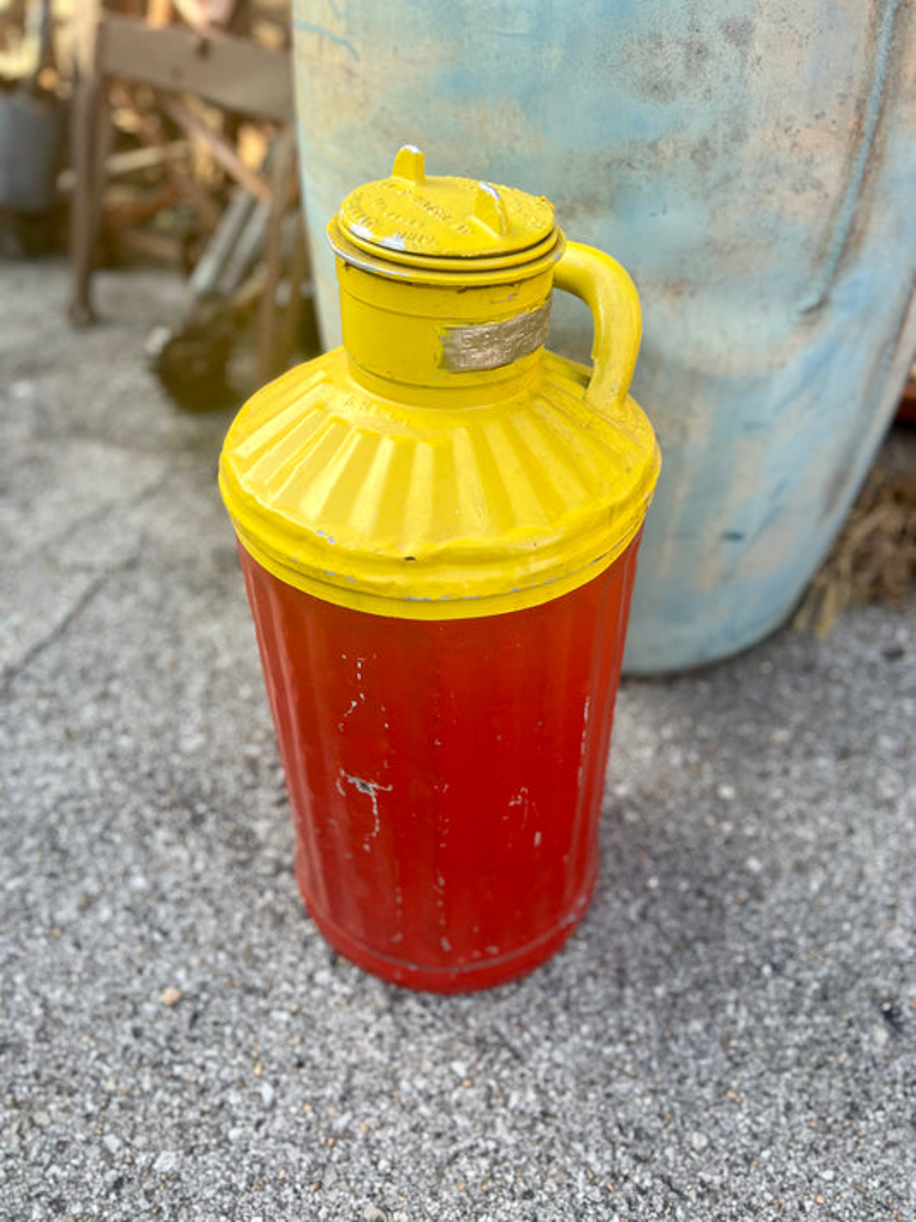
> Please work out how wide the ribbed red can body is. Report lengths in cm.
Somewhere near 24.7 centimetres.
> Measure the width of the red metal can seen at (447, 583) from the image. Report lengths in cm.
I'd say 23.4 centimetres.
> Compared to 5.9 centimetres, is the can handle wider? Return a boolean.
False
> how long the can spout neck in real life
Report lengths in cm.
Approximately 11.8 centimetres.
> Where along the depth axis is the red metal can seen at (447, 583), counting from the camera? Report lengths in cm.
Maybe 90.0 centimetres.
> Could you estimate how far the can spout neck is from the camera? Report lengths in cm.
89.8 centimetres from the camera.
